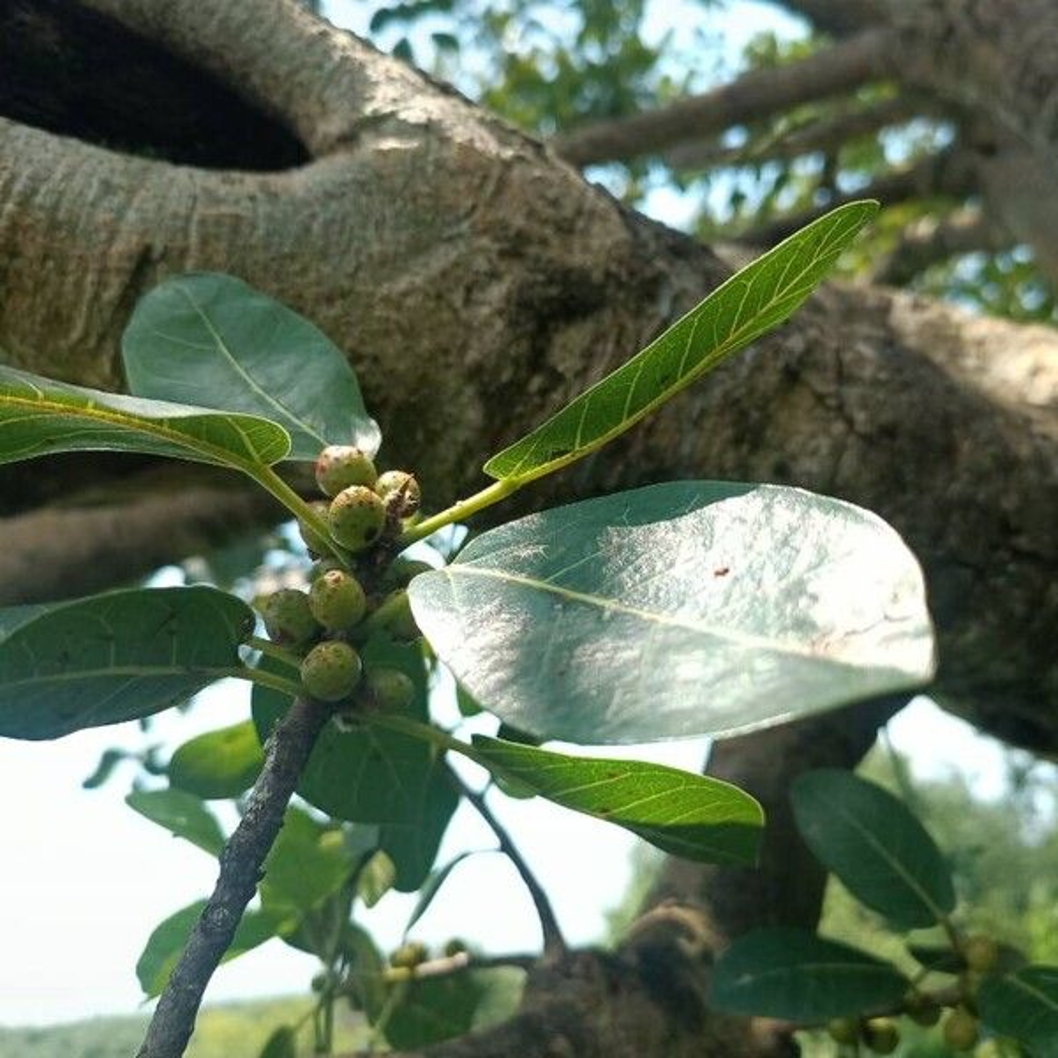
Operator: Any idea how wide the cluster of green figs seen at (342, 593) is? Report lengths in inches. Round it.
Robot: 1 in
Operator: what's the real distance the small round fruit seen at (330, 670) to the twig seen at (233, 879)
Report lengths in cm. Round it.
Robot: 4 cm
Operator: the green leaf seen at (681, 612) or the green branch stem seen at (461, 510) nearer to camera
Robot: The green leaf
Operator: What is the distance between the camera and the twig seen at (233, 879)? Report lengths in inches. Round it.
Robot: 13 in
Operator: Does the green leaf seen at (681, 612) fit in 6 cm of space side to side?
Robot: Yes
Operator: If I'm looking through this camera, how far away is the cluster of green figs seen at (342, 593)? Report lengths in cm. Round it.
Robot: 35 cm
